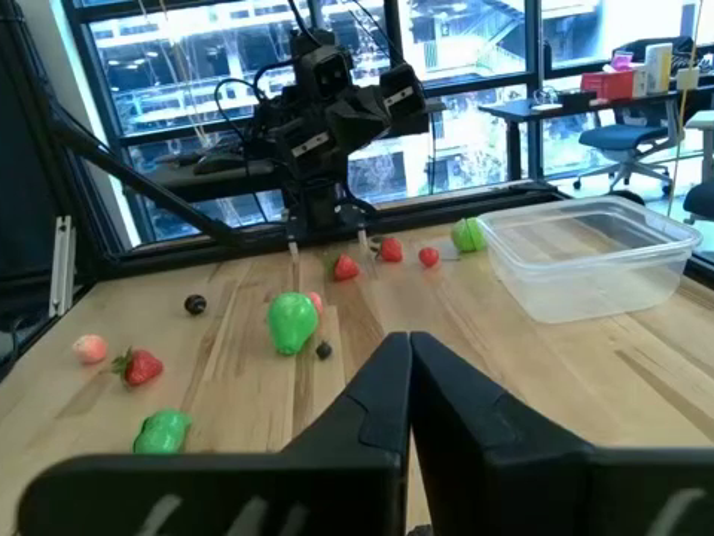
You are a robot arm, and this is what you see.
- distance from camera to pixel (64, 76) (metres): 2.67
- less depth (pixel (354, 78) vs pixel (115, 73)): pixel (354, 78)
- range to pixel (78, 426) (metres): 0.41
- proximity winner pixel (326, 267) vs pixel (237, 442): pixel (237, 442)
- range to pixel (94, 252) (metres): 0.73
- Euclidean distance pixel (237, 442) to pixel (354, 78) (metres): 0.46
